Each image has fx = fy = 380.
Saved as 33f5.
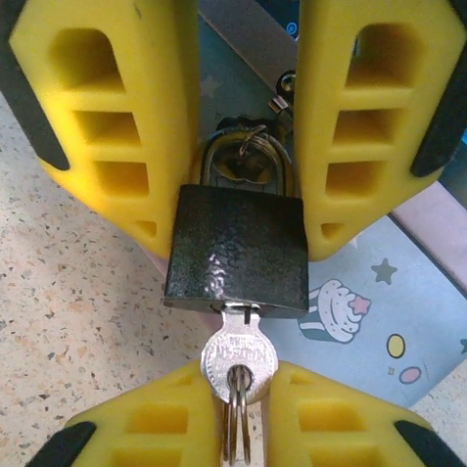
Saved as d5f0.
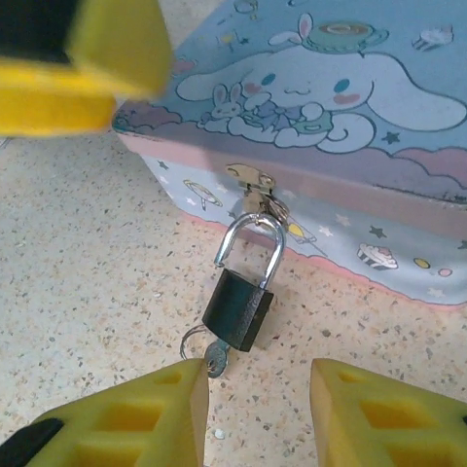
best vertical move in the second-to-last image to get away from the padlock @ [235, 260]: down
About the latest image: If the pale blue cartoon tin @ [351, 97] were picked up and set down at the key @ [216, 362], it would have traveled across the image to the left.
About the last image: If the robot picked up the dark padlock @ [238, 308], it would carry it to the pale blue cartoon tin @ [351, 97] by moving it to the right in the frame.
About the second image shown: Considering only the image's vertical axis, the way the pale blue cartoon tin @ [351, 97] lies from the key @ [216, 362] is up.
